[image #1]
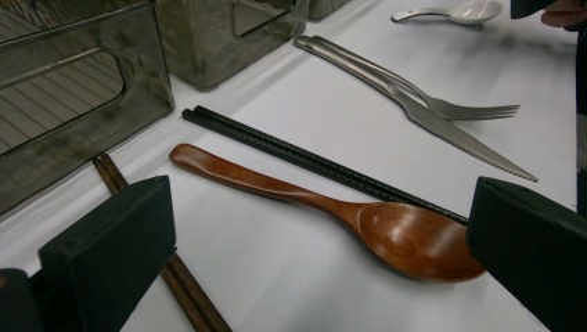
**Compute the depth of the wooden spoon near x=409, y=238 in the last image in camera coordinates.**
0.155 m

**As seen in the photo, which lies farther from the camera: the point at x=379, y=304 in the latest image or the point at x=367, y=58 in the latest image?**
the point at x=367, y=58 in the latest image

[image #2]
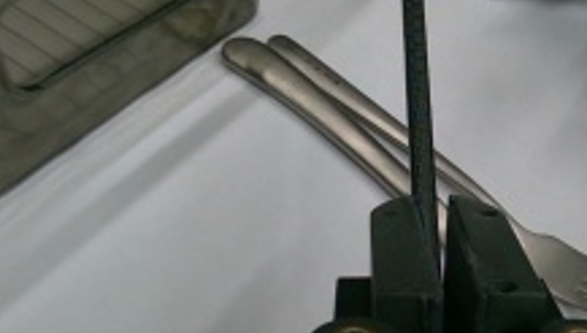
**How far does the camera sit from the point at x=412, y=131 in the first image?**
0.230 m

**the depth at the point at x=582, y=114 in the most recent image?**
0.250 m

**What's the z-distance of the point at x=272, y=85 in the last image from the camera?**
0.234 m

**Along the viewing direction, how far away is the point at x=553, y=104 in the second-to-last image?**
0.274 m

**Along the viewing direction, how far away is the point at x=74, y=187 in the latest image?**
0.202 m

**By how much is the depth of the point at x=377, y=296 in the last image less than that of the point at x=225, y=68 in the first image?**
0.162 m

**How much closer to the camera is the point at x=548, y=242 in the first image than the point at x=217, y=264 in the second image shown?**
0.125 m

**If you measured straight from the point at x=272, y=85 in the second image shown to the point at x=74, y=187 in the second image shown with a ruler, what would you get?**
0.080 m

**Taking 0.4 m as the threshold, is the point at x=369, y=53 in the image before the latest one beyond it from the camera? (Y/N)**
N

